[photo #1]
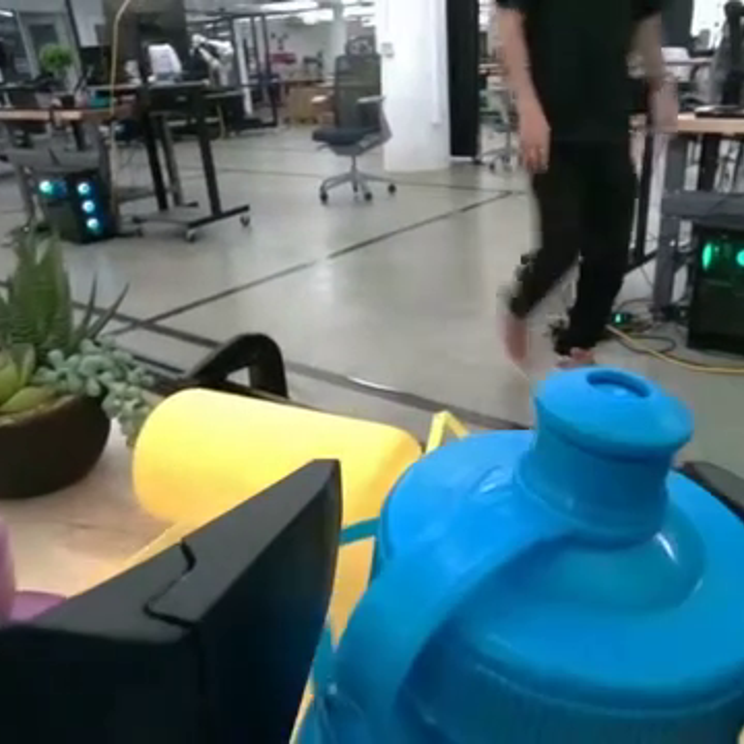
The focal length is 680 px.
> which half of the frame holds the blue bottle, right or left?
Right
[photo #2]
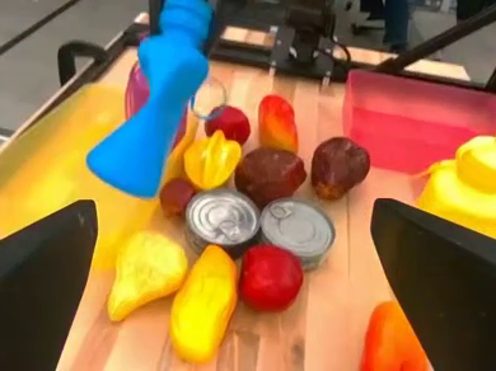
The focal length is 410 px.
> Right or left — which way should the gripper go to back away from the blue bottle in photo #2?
Right
